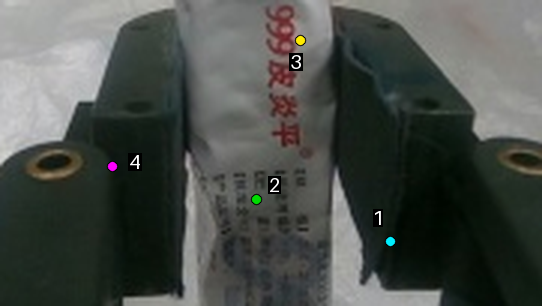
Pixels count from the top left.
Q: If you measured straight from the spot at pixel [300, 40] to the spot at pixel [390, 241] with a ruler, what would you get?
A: 0.029 m
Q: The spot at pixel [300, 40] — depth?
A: 0.090 m
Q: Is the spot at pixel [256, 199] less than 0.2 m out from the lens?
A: yes
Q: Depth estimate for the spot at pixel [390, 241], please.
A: 0.085 m
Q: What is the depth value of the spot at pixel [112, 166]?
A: 0.076 m
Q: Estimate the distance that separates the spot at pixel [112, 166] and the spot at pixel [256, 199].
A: 0.031 m
